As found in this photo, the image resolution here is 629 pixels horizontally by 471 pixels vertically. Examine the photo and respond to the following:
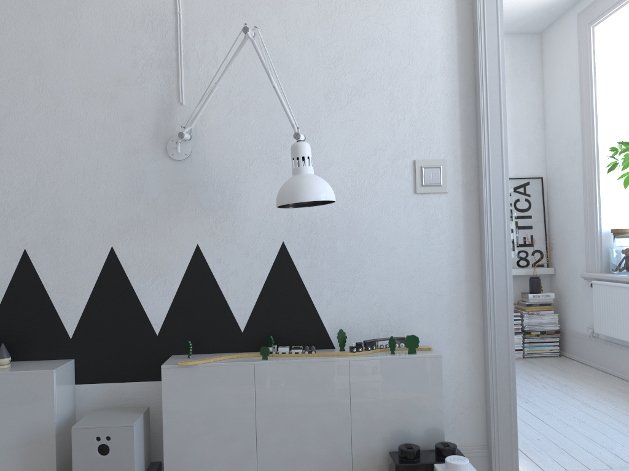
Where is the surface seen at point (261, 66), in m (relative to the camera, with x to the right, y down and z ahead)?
(-0.20, -0.66, 2.06)

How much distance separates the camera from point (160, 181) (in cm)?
203

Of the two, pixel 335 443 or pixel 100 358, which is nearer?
pixel 335 443

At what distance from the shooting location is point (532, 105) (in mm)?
5016

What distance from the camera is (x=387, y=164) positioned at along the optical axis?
2.08 metres

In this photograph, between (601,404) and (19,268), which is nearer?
(19,268)

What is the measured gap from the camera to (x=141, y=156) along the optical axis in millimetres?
2032

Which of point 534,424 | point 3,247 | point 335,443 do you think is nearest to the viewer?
point 335,443

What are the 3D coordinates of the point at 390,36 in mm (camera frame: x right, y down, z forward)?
(291, -781, 2088)

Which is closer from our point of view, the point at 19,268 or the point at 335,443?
the point at 335,443

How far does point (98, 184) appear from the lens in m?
2.02

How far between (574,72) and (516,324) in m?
2.15

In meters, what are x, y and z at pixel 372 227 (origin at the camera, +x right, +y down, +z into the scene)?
(0.22, -0.05, 2.07)

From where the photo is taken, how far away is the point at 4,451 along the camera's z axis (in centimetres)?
182

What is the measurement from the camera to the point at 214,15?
2053 millimetres

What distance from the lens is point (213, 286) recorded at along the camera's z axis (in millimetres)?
2040

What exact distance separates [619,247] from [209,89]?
333 centimetres

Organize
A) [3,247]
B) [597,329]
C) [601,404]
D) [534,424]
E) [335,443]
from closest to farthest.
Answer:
[335,443] → [3,247] → [534,424] → [601,404] → [597,329]

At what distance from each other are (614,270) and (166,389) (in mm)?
3496

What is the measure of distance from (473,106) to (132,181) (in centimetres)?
132

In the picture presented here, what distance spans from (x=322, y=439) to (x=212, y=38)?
1.51 m

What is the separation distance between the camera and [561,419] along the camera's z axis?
3.06m

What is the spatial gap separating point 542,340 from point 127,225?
12.7ft
